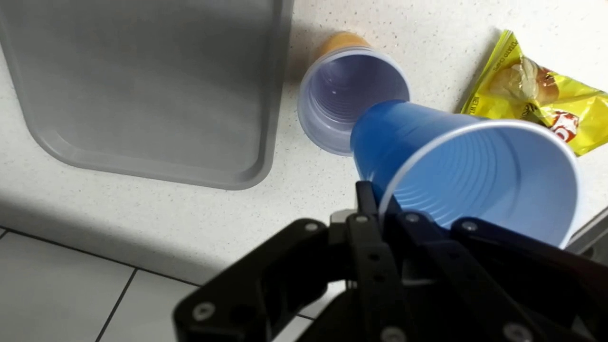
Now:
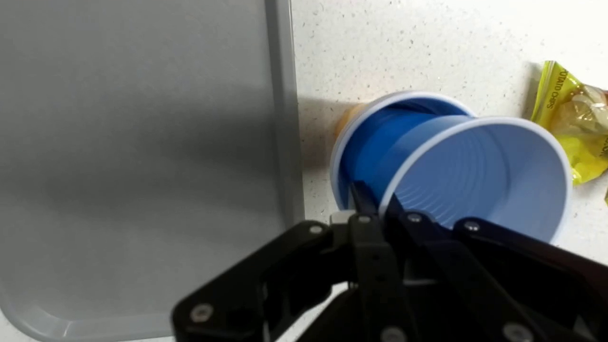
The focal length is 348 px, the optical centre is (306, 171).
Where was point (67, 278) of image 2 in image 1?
[81, 113]
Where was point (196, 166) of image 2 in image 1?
[200, 46]
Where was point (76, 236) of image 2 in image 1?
[93, 80]
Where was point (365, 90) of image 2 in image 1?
[352, 16]
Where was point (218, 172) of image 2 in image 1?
[217, 55]
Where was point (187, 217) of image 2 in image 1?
[185, 87]
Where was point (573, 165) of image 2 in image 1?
hidden
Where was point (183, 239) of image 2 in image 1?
[179, 105]
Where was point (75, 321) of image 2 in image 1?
[83, 150]
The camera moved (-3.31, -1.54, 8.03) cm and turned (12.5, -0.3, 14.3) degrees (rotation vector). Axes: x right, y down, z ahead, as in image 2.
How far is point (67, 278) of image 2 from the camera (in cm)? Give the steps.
In image 1: (81, 113)
Lens distortion: small
With the camera's turn undone = (81, 113) rotated by (-12.5, 0.3, -14.3) degrees = (85, 246)
Parallax in y = 246 − 278 = -32 px
Pixels from centre = 246 − 171 = 75 px
Depth = (focal length × move down − pixels from centre × move ahead) / parallax = (348 × (-1.54) − 75 × 8.03) / (-32) = (-535.92 − 602.25) / (-32) = -1138.17 / (-32) = 35.6 cm
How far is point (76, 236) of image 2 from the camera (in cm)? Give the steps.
In image 1: (93, 80)
Lens distortion: small
With the camera's turn undone = (93, 80) rotated by (-12.5, 0.3, -14.3) degrees = (93, 211)
Parallax in y = 211 − 236 = -25 px
Pixels from centre = 211 − 171 = 40 px
Depth = (focal length × move down − pixels from centre × move ahead) / parallax = (348 × (-1.54) − 40 × 8.03) / (-25) = (-535.92 − 321.2) / (-25) = -857.12 / (-25) = 34.3 cm
